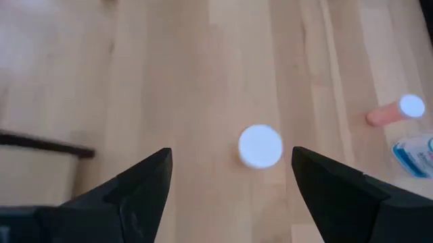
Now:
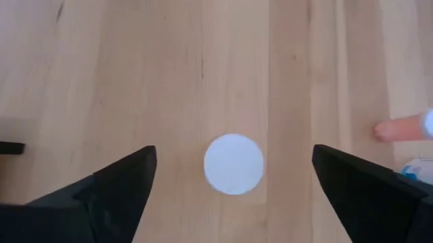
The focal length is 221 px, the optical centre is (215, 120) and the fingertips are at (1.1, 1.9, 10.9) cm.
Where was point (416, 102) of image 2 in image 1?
[399, 91]
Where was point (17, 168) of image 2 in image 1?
[90, 169]
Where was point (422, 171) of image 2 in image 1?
[408, 145]
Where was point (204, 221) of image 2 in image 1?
[239, 200]
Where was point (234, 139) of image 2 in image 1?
[259, 128]
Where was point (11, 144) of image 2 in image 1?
[85, 150]
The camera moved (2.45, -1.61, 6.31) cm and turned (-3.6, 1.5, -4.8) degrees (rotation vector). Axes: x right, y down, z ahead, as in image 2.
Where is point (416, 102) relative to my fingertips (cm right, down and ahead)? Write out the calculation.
Match in image 1: (399, 91)
Lens distortion: small
Without the rotation = (399, 91) rotated by (3.6, -1.5, 4.8) degrees = (393, 93)
Disparity in x = 393 - 416 = -23 px
Pixels from centre = 393 - 215 = 178 px
Depth = (focal length * move right - pixels from centre * move ahead) / disparity = (221 * 2.45 - 178 * 6.31) / (-23) = (541.45 - 1123.18) / (-23) = -581.73 / (-23) = 25.3 cm
Right of the camera ~ 23.5 cm
Down from the camera ~ -2.0 cm
Offset = (right, down, depth) - fingertips = (23.5, -2.0, 25.3) - (1.1, 1.9, 10.9) = (22.4, -3.9, 14.4) cm
Between the fingers? no
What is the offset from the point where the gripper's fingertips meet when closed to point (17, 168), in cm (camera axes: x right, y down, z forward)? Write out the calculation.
Match in image 1: (90, 169)
Lens distortion: small
Without the rotation = (90, 169) rotated by (3.6, -1.5, 4.8) degrees = (80, 144)
Disparity in x = 80 - 17 = 63 px
Pixels from centre = 80 - 215 = -135 px
Depth = (focal length * move right - pixels from centre * move ahead) / disparity = (221 * 2.45 - (-135) * 6.31) / 63 = (541.45 - (-851.85)) / 63 = 1393.3 / 63 = 22.1 cm
Right of the camera ~ -20.0 cm
Down from the camera ~ 4.9 cm
Offset = (right, down, depth) - fingertips = (-20.0, 4.9, 22.1) - (1.1, 1.9, 10.9) = (-21.1, 3.0, 11.2) cm
Between the fingers? no
